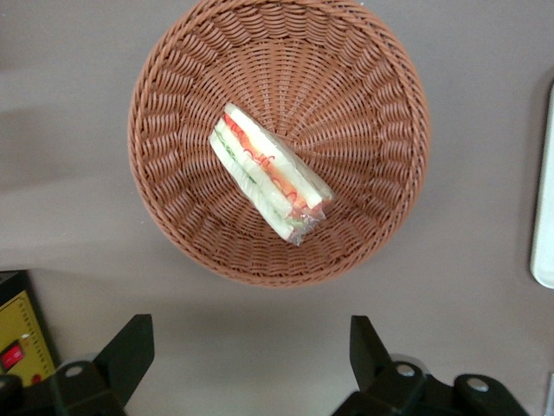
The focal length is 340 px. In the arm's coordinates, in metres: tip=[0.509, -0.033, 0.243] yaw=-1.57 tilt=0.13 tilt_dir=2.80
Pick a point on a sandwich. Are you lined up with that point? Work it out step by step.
Sandwich: pixel (269, 173)
Where the gripper would land: (276, 197)
Error right in the image ≈ -0.001 m
Error up in the image ≈ 0.046 m
Image right, in the arm's axes = (cos(yaw), sin(yaw)) = (cos(-1.57), sin(-1.57)) = (0.001, -1.000)
Image up, in the arm's axes = (-sin(yaw), cos(yaw)) = (1.000, 0.001)
Move = error right × image right + error up × image up = -0.001 × (0.001, -1.000) + 0.046 × (1.000, 0.001) = (0.046, 0.001) m
New position = tip + move = (0.509, -0.033) + (0.046, 0.001) = (0.555, -0.032) m
Length of the move = √(0.046² + 0.001²) = 0.046 m
Lined up (within 0.02 m)? 0.046 ≥ 0.02, so no
